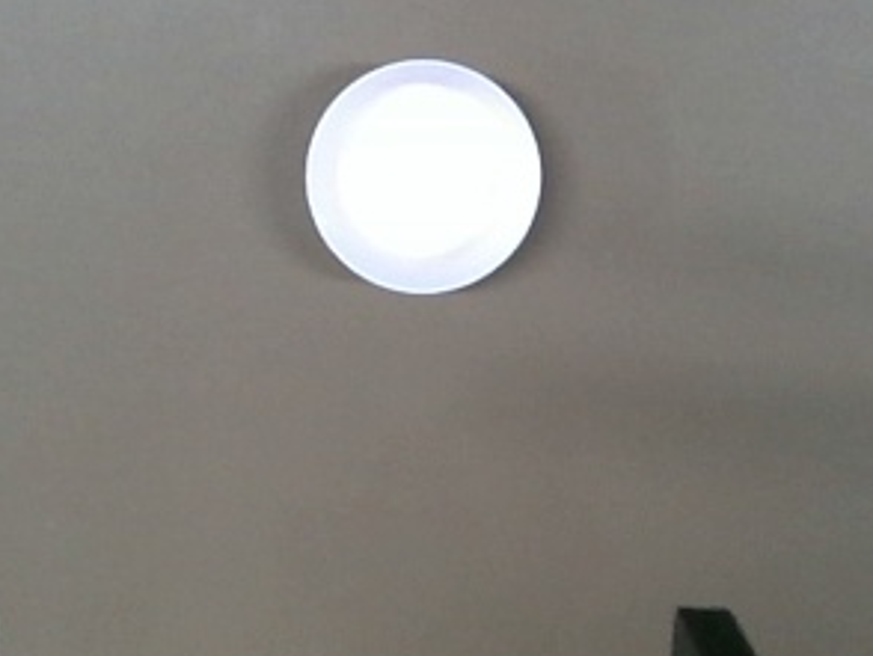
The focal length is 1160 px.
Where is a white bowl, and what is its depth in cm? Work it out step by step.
Location: (420, 164)
Endpoints: (423, 60), (423, 292)
Apparent span = 292 − 60 = 232 px
True span ≈ 12.3 cm
Depth = focal length × true span ÷ apparent span = 1160 × 12.3 ÷ 232 = 61.5 cm
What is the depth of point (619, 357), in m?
0.649
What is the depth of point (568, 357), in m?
0.650
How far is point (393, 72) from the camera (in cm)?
60.9
